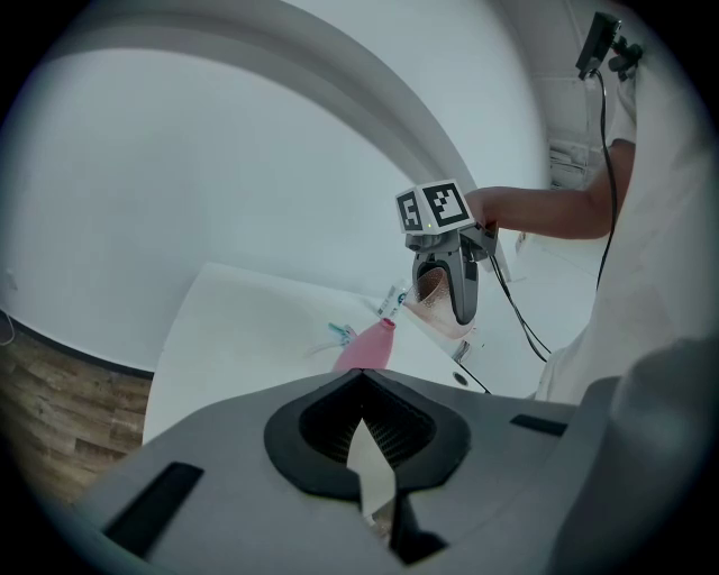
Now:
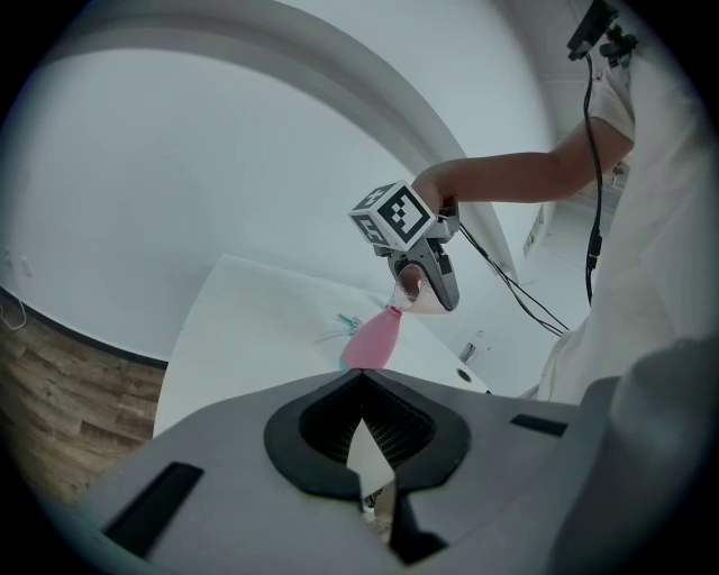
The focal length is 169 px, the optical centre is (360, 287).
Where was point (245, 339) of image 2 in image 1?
[229, 358]
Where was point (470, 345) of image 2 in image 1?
[464, 342]
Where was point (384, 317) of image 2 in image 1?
[378, 329]
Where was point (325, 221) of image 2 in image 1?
[314, 224]
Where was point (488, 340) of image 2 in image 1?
[481, 336]
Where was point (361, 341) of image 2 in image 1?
[353, 353]
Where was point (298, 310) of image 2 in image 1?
[286, 321]
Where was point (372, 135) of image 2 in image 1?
[362, 132]
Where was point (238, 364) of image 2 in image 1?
[223, 386]
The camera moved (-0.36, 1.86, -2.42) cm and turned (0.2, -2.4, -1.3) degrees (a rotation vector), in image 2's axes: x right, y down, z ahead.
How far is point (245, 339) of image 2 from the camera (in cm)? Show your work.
In image 1: (229, 358)
Lens distortion: too large to triangulate
Depth ≈ 24.8 cm
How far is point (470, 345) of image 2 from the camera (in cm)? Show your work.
In image 1: (464, 342)
Lens distortion: too large to triangulate
Depth ≈ 202.0 cm
